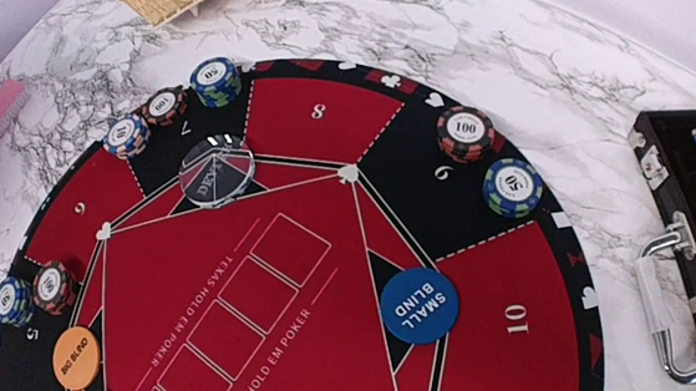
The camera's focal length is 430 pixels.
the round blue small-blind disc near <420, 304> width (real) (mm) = 48
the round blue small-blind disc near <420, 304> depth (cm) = 26
